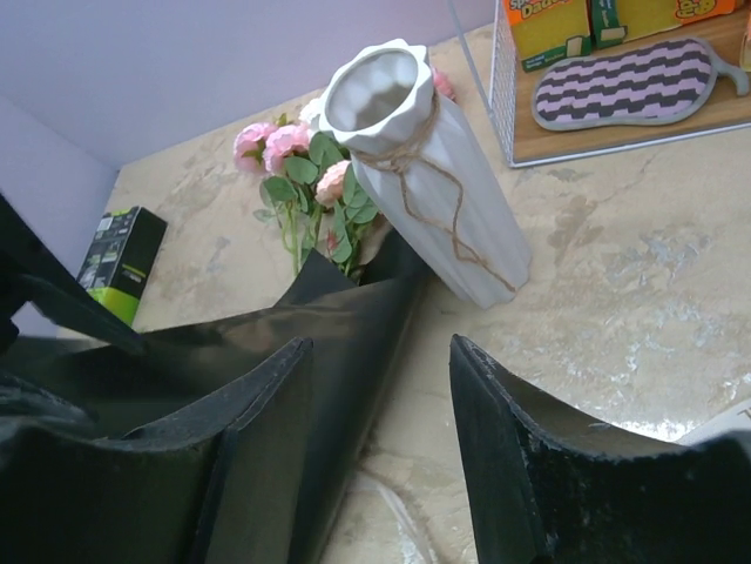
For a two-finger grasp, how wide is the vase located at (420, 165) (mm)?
75 mm
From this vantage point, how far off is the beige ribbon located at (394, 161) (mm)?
That's 261 mm.
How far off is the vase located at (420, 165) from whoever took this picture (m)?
Close to 0.263 m.
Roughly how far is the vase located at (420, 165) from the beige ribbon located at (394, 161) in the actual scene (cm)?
Best guess: 1.5 cm.
